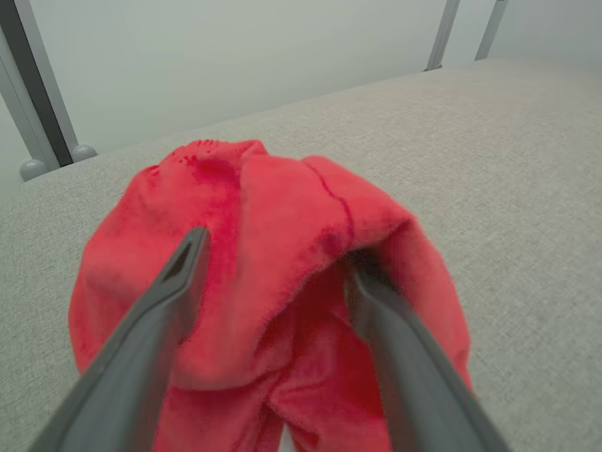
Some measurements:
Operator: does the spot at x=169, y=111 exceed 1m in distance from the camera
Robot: no
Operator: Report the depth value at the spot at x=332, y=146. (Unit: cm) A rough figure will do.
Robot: around 33cm
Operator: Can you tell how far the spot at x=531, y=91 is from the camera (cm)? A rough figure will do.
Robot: around 49cm
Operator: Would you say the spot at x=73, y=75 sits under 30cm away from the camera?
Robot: no
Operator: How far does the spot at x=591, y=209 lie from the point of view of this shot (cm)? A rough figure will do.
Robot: around 28cm
